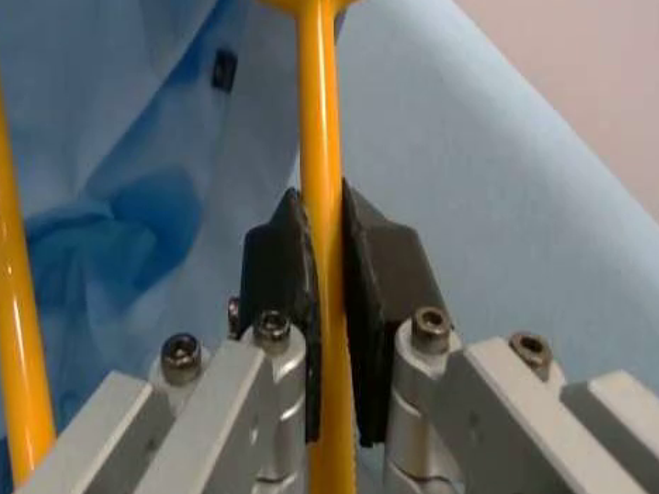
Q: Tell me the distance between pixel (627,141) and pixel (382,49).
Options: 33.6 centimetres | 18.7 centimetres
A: 33.6 centimetres
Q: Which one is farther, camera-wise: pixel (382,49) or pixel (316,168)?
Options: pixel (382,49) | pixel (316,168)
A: pixel (382,49)
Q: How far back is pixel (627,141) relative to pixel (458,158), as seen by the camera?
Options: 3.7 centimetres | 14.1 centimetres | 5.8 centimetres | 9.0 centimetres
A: 9.0 centimetres
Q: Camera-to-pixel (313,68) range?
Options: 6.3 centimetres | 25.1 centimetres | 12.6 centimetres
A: 12.6 centimetres
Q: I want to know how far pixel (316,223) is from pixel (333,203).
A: 0.6 centimetres
